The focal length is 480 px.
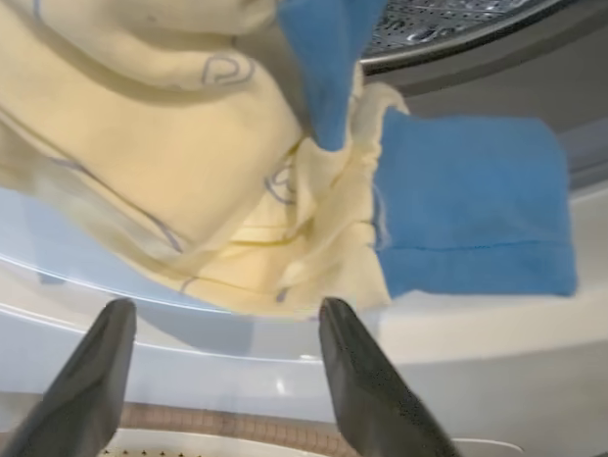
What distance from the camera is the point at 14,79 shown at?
4.32 inches

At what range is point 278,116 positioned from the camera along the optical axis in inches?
5.25

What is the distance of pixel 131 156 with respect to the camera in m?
0.122

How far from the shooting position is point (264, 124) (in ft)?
0.432

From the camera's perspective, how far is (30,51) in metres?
0.110

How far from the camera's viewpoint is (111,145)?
12.0cm

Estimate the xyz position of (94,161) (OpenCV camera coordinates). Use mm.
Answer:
(-54, -17, 118)

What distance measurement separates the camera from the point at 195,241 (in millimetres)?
132

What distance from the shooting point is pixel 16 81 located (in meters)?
0.110

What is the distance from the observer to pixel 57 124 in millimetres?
114
